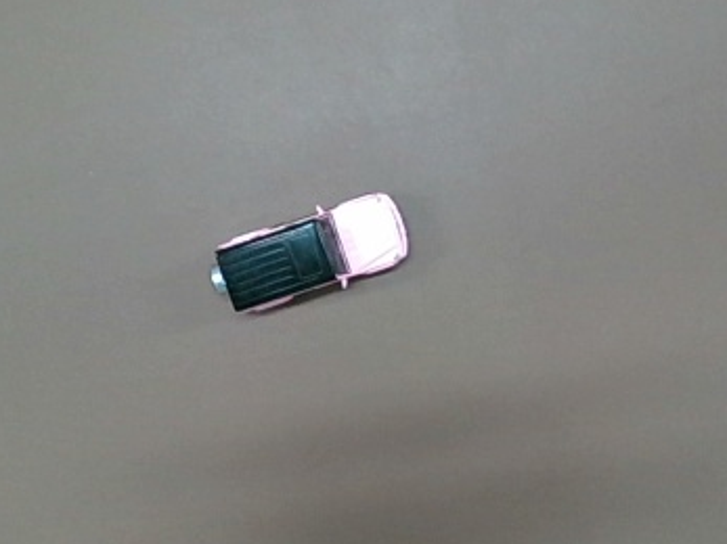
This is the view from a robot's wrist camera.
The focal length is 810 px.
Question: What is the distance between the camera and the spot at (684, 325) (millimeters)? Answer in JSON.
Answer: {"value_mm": 567}

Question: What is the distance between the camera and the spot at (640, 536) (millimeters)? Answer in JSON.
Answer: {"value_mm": 582}

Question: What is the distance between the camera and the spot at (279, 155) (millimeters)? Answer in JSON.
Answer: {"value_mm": 573}

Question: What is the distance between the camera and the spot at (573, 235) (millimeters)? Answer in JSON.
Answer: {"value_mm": 566}

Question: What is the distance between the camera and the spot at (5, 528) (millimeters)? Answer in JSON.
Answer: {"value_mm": 606}

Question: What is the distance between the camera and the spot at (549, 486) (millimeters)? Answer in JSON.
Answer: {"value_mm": 582}

